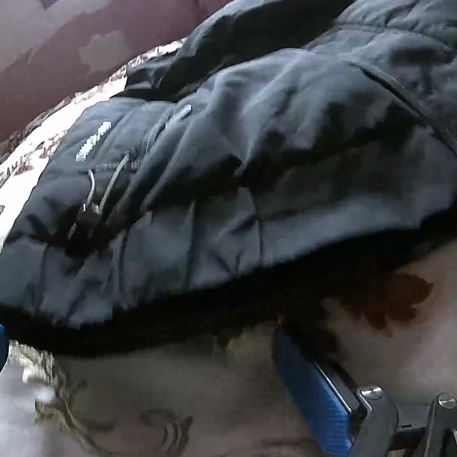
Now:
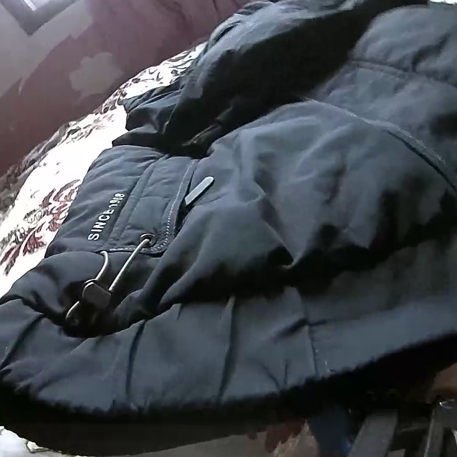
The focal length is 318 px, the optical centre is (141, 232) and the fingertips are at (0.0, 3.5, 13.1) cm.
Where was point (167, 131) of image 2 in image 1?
[161, 85]
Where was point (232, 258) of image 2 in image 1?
[194, 164]
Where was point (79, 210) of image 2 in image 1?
[70, 139]
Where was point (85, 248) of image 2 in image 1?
[74, 170]
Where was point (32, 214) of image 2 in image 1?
[28, 154]
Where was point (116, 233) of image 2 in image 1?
[102, 153]
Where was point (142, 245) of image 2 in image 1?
[124, 163]
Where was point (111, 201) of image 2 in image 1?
[99, 129]
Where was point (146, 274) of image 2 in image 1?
[126, 187]
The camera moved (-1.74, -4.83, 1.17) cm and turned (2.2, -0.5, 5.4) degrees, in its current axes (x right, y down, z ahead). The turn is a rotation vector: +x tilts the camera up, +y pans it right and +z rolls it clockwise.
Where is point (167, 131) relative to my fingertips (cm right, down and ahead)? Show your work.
Match in image 1: (161, 85)
Lens distortion: too large to triangulate
Depth by eye ≈ 34.3 cm
Right of the camera ≈ 3.0 cm
Down from the camera ≈ -11.3 cm
Offset = (right, down, depth) − fingertips = (3.0, -11.3, 34.3) − (0.0, 3.5, 13.1) = (3.0, -14.8, 21.2) cm
If I closed now, would that point be between the fingertips? no
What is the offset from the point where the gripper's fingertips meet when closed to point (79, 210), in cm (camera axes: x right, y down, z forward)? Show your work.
Match in image 1: (70, 139)
Lens distortion: too large to triangulate
Depth by eye ≈ 24.3 cm
Right of the camera = (x − centre x) × depth ÷ focal length = (79 − 141) × 24.3 ÷ 318 = -4.7 cm
Down from the camera = (y − centre y) × depth ÷ focal length = (210 − 232) × 24.3 ÷ 318 = -1.7 cm
Offset = (right, down, depth) − fingertips = (-4.7, -1.7, 24.3) − (0.0, 3.5, 13.1) = (-4.7, -5.2, 11.2) cm
If I closed now, would that point be between the fingertips? no
